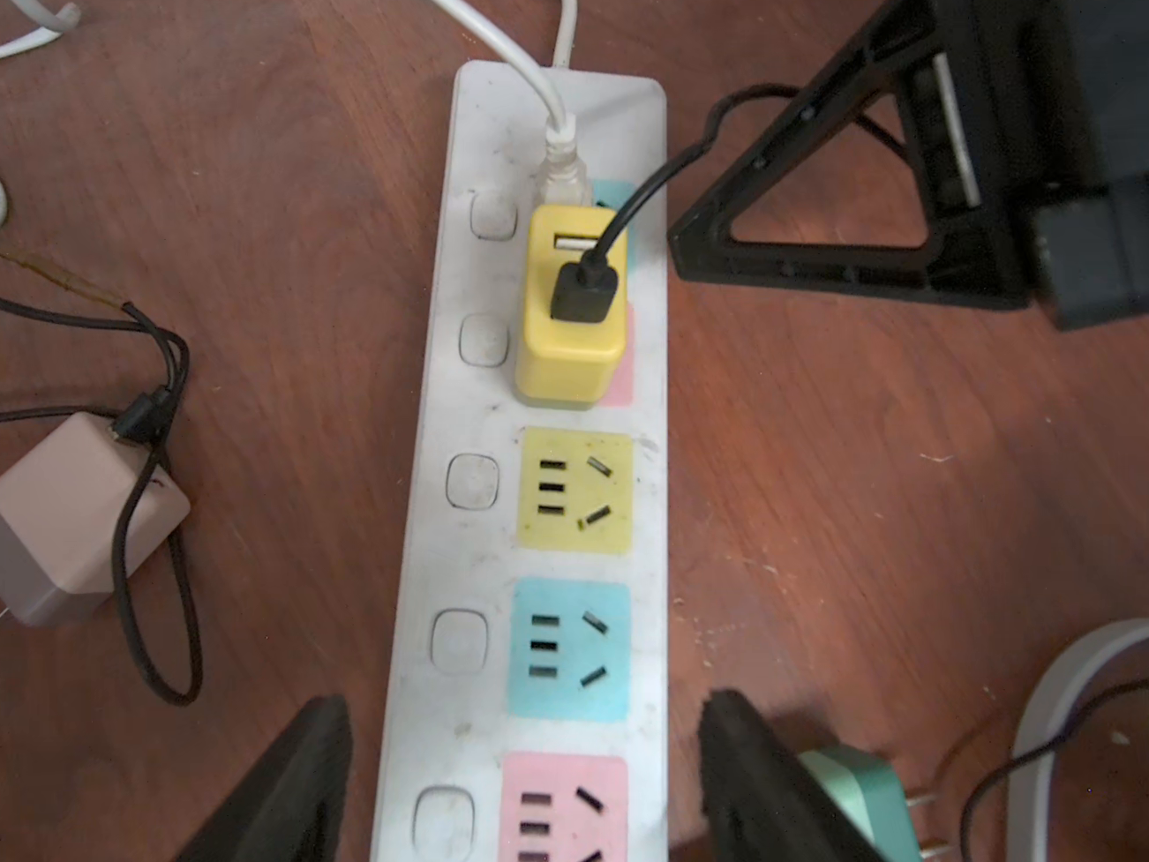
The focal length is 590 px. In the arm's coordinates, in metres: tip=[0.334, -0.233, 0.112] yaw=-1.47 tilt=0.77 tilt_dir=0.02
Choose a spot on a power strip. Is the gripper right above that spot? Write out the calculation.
Power strip: at (471, 557)
Going straight down, the gripper lands at: (515, 637)
Offset right in the picture: about -0.013 m
Offset up in the picture: about 0.019 m
Picture right, in the arm's axes = (cos(yaw), sin(yaw)) = (cos(-1.47), sin(-1.47)) = (0.101, -0.995)
Picture up, in the arm's axes = (-sin(yaw), cos(yaw)) = (0.995, 0.101)
Move = offset right * picture right + offset up * picture up = -0.013 * (0.101, -0.995) + 0.019 * (0.995, 0.101) = (0.018, 0.015) m
Target = tip + move = (0.334, -0.233) + (0.018, 0.015) = (0.352, -0.218) m
Distance to move = sqrt(0.018^2 + 0.015^2) = 0.023 m
Lined up (within 0.02 m)? 0.023 >= 0.02, so no
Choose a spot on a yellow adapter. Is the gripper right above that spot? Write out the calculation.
Yellow adapter: at (571, 326)
Going straight down, the gripper lands at: (515, 637)
Offset right in the picture: about 0.014 m
Offset up in the picture: about 0.074 m
Picture right, in the arm's axes = (cos(yaw), sin(yaw)) = (cos(-1.47), sin(-1.47)) = (0.101, -0.995)
Picture up, in the arm's axes = (-sin(yaw), cos(yaw)) = (0.995, 0.101)
Move = offset right * picture right + offset up * picture up = 0.014 * (0.101, -0.995) + 0.074 * (0.995, 0.101) = (0.075, -0.006) m
Target = tip + move = (0.334, -0.233) + (0.075, -0.006) = (0.409, -0.239) m
Distance to move = sqrt(0.075^2 + (-0.006)^2) = 0.075 m
Lined up (within 0.02 m)? 0.075 >= 0.02, so no
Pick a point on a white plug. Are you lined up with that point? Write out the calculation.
White plug: at (562, 162)
Going straight down, the gripper lands at: (515, 637)
Offset right in the picture: about 0.012 m
Offset up in the picture: about 0.123 m
Picture right, in the arm's axes = (cos(yaw), sin(yaw)) = (cos(-1.47), sin(-1.47)) = (0.101, -0.995)
Picture up, in the arm's axes = (-sin(yaw), cos(yaw)) = (0.995, 0.101)
Move = offset right * picture right + offset up * picture up = 0.012 * (0.101, -0.995) + 0.123 * (0.995, 0.101) = (0.124, 0.000) m
Target = tip + move = (0.334, -0.233) + (0.124, 0.000) = (0.458, -0.233) m
Distance to move = sqrt(0.124^2 + 0.000^2) = 0.124 m
Lined up (within 0.02 m)? 0.124 >= 0.02, so no
